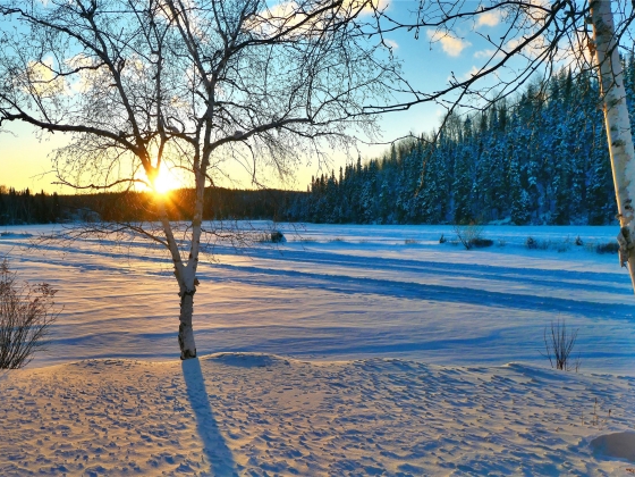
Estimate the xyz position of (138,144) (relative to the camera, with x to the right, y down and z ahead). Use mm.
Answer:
(-2175, -1139, 5404)

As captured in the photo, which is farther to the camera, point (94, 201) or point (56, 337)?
point (56, 337)

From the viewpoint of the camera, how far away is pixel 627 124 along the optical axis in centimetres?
276

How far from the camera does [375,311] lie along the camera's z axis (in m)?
11.4

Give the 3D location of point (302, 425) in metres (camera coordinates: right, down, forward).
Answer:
(-0.13, 1.54, 3.65)

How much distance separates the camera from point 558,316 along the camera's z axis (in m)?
10.6

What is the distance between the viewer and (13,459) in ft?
9.67

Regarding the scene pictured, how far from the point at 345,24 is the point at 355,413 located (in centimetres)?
311

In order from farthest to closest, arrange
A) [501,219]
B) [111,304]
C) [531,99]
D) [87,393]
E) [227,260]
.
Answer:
[501,219]
[227,260]
[111,304]
[87,393]
[531,99]

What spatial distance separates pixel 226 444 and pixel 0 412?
6.69ft

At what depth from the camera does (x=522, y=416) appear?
3908 millimetres

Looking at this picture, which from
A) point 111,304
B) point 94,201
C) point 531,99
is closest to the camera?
point 531,99

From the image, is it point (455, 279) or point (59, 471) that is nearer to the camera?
point (59, 471)

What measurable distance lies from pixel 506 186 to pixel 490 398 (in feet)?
206

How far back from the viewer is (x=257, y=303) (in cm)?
1269

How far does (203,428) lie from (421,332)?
6590 millimetres

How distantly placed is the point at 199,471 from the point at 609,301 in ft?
40.6

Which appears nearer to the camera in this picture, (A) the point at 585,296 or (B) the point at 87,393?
(B) the point at 87,393

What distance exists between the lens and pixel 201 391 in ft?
14.6

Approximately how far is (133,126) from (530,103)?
4457 mm

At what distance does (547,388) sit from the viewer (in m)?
4.74

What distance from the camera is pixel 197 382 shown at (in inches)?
187

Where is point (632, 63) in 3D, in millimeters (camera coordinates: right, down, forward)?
(1964, -1093, 2745)
